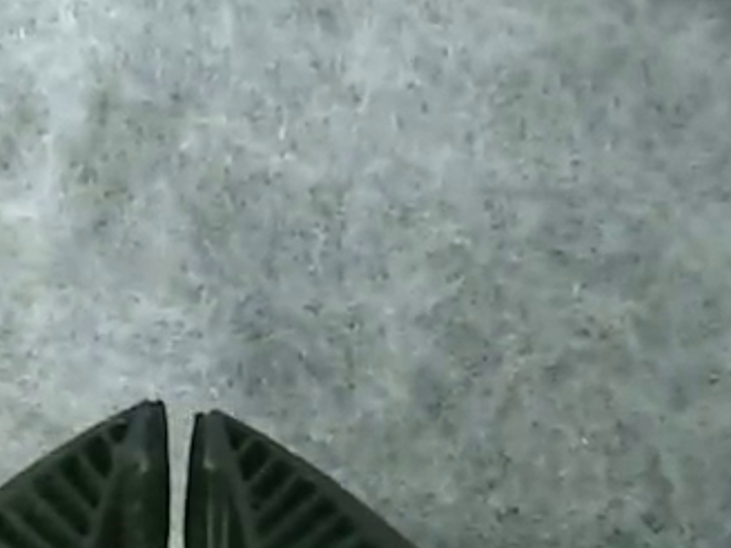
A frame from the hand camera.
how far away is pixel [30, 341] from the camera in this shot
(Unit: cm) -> The depth is 14.6 centimeters.
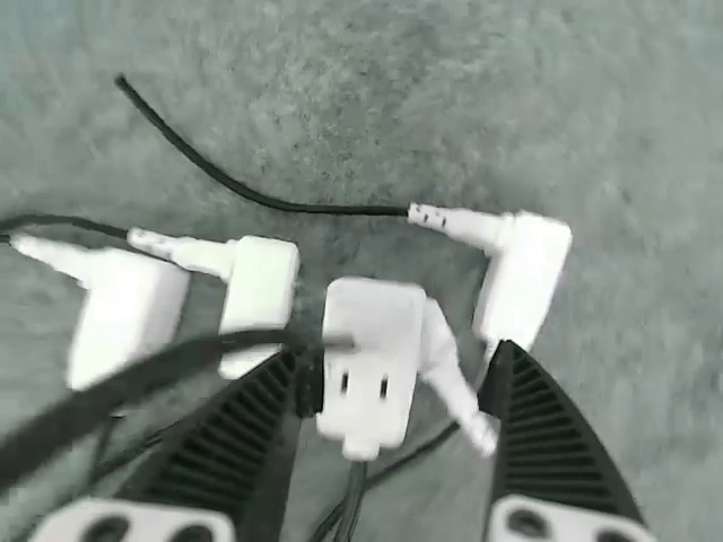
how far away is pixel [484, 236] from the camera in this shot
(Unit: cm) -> The depth is 19.4 centimeters.
